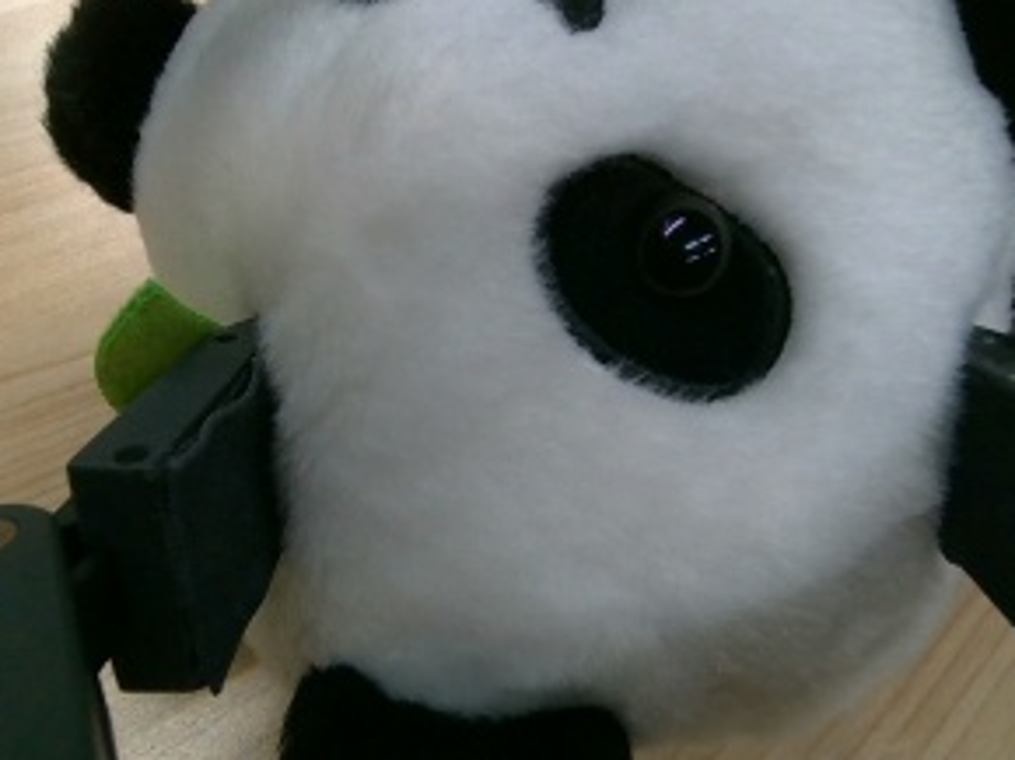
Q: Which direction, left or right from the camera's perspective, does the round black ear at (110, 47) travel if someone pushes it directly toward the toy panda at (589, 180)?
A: Right
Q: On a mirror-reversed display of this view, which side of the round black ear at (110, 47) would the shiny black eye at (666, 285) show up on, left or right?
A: Left
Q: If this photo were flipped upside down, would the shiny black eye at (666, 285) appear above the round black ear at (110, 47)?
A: Yes
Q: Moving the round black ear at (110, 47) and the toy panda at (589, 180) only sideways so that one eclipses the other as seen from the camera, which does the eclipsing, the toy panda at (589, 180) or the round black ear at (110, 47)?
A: The toy panda
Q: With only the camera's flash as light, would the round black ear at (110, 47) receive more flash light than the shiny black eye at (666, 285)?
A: No
